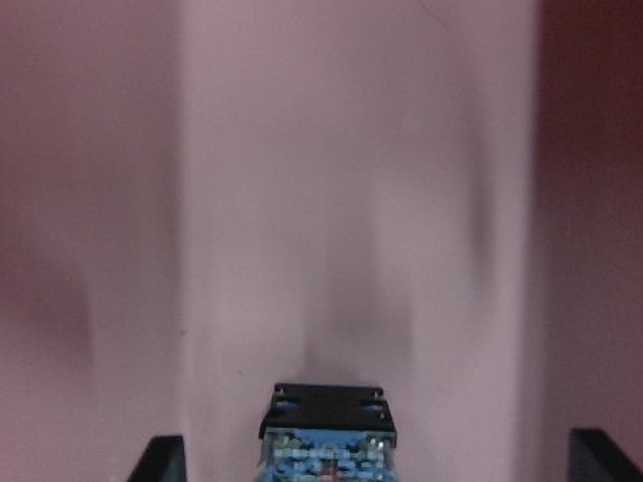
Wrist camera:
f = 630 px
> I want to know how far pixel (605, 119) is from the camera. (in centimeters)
17.2
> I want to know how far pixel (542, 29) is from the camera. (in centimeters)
16.8
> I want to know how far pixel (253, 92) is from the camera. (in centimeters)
17.1
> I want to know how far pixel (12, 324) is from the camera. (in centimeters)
18.1
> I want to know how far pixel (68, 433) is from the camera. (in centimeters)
18.7
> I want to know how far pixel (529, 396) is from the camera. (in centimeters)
18.6
